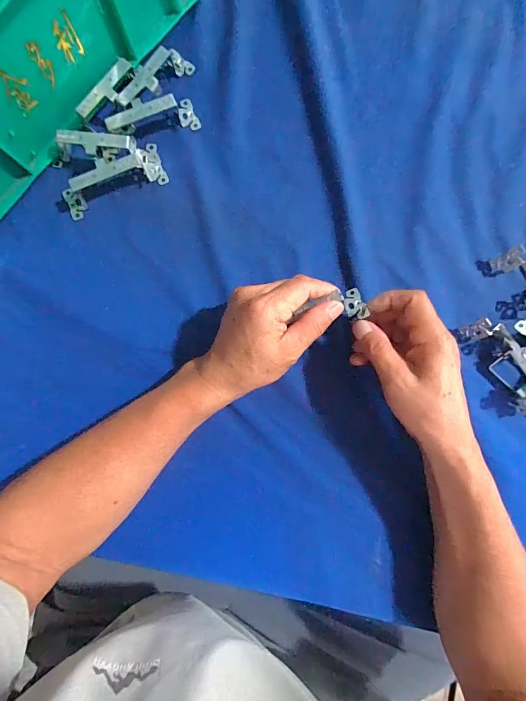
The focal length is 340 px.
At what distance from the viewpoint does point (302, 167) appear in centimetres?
35.7

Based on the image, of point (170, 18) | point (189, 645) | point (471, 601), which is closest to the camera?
point (189, 645)

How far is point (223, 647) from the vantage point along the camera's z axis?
247 mm

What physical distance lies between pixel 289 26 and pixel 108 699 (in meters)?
0.56

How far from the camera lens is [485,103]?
364 millimetres

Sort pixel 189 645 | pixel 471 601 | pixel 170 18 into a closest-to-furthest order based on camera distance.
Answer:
pixel 189 645 → pixel 471 601 → pixel 170 18

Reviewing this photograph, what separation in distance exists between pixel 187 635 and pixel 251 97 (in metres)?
0.49

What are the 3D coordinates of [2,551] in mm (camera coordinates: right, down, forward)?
(-190, 147, 252)

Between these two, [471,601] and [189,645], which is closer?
[189,645]

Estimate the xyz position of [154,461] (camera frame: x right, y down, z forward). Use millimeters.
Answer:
(-95, 97, 302)

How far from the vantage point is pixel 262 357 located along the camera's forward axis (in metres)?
0.28

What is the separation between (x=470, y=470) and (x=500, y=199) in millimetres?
279

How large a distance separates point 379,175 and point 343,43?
0.14 metres

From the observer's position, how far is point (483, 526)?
279 millimetres

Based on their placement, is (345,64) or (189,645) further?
(345,64)

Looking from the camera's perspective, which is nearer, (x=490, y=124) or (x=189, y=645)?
(x=189, y=645)

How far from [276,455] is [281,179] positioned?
28.5 cm

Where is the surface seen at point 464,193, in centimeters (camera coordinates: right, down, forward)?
(21.0, -16.4, 36.0)

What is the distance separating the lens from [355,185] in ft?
1.16

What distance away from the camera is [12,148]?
32.3cm

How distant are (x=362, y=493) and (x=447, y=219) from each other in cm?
29.4

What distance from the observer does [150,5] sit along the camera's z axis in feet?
1.10

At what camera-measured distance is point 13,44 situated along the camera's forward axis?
26.5cm
